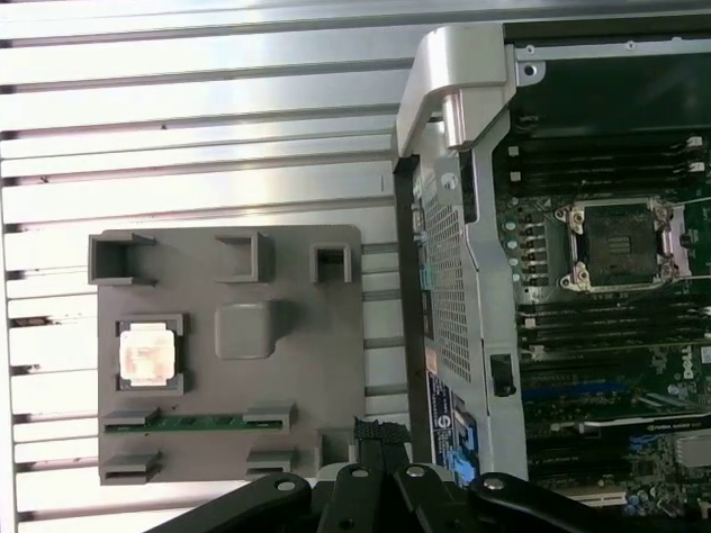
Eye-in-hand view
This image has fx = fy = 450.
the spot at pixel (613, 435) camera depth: 29 cm.
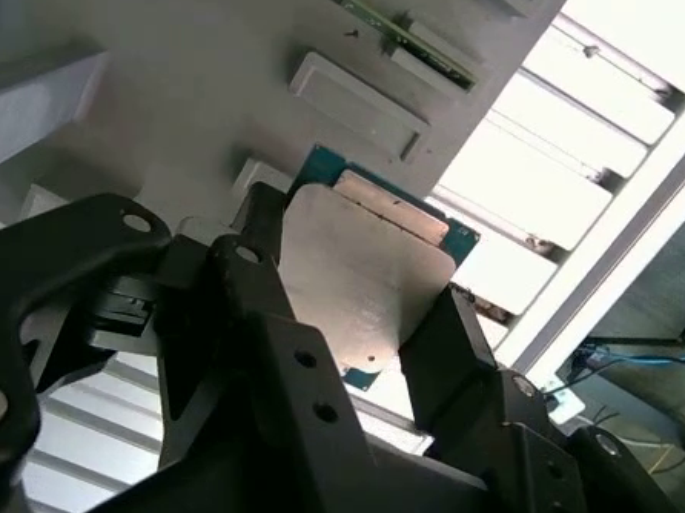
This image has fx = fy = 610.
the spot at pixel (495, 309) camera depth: 30 cm.
